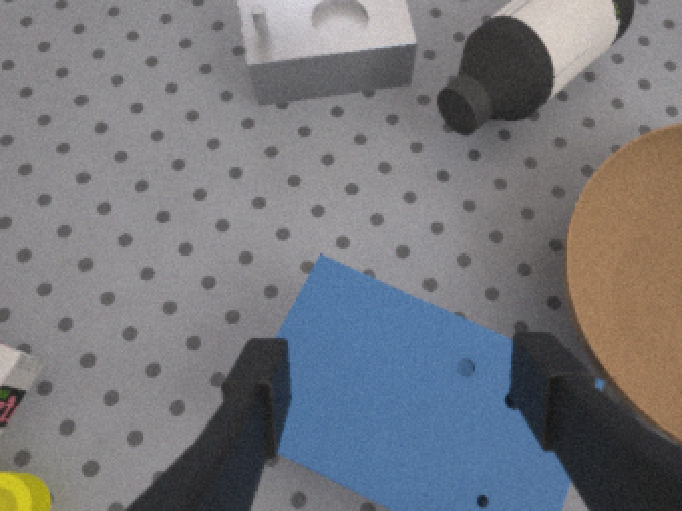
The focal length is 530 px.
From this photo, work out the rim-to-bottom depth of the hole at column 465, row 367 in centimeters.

0.3 cm

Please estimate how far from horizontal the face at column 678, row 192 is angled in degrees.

33°

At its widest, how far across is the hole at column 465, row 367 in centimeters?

0.8 cm

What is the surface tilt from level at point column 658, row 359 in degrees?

2°

